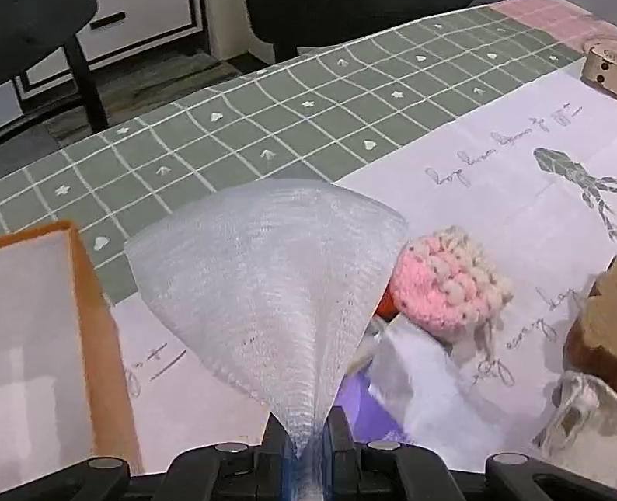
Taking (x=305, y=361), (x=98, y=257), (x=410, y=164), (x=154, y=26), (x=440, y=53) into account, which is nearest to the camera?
(x=305, y=361)

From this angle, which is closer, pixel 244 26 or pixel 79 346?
pixel 79 346

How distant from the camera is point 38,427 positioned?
0.376 metres

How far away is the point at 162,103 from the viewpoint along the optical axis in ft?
6.471

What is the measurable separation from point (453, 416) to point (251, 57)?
2117 millimetres

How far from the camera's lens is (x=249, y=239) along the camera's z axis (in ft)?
0.507

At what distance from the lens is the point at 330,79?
27.04 inches

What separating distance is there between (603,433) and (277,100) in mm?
490

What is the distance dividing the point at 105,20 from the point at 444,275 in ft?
6.275

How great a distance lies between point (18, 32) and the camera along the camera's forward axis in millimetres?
832

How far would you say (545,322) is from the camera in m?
0.441

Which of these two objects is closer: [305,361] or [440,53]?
[305,361]

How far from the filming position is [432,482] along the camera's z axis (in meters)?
0.082

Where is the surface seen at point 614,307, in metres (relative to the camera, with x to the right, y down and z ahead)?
(0.239, 0.042, 0.407)

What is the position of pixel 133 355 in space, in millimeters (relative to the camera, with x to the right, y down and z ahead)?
(-135, 79, 425)

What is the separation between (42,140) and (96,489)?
6.767ft

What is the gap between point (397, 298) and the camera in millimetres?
401

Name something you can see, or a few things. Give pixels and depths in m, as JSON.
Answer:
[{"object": "table", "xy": [233, 114], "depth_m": 0.637}]
